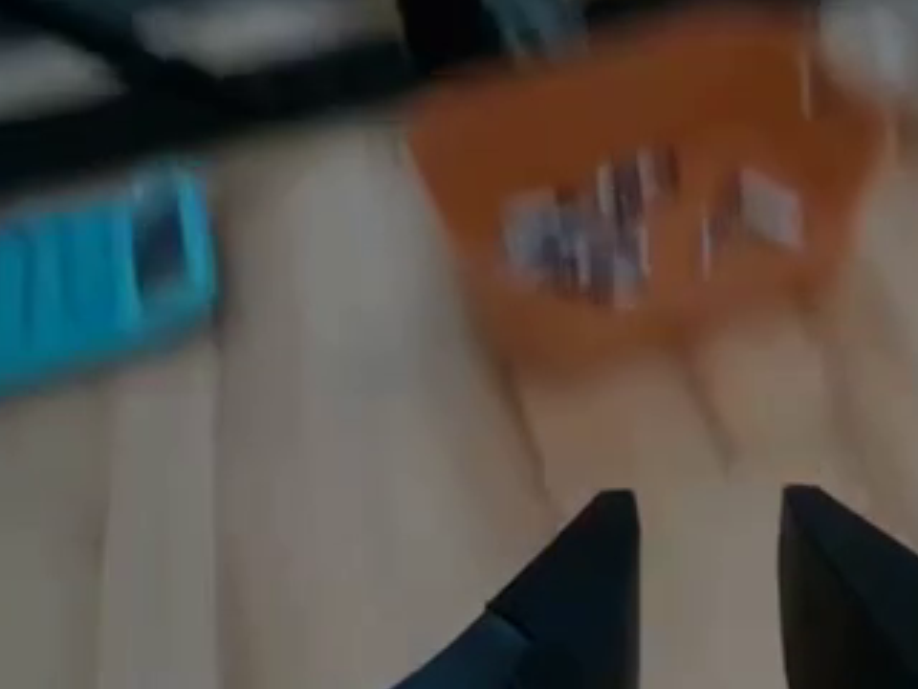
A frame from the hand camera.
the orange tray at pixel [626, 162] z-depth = 506mm
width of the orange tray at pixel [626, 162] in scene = 219mm
